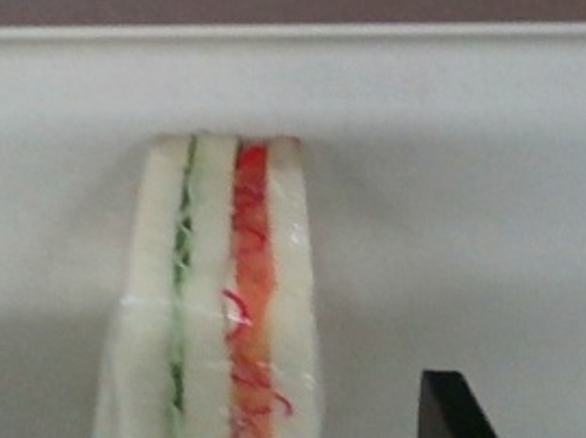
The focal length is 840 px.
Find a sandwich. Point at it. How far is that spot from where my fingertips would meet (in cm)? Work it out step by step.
Where the fingertips would meet: at (177, 382), depth: about 16.3 cm
Sandwich: at (209, 387), depth: about 20.3 cm
Ahead = object depth - fingertip depth = 20.3 - 16.3 = 4.0 cm
Right of the fingertips: about 0.5 cm
Down from the fingertips: about 1.4 cm
Total distance = sqrt(ahead^2 + right^2 + down^2) = sqrt(4.0^2 + 0.5^2 + 1.4^2) = 4.3 cm
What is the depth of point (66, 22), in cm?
26.2
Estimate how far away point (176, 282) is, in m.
0.215
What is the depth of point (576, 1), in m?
0.272
